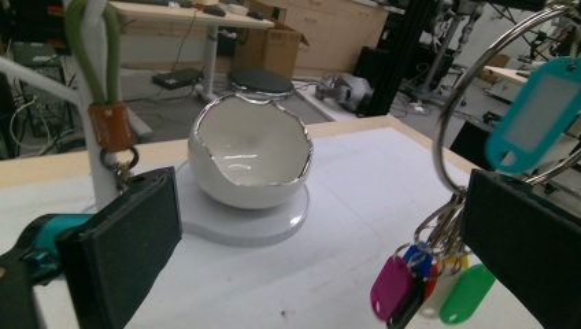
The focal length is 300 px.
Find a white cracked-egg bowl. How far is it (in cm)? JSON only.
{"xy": [250, 161], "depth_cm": 38.0}
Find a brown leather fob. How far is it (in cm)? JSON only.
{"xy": [110, 124], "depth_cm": 20.8}
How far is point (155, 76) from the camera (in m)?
2.201
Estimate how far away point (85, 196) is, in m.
0.311
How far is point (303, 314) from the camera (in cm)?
26.0
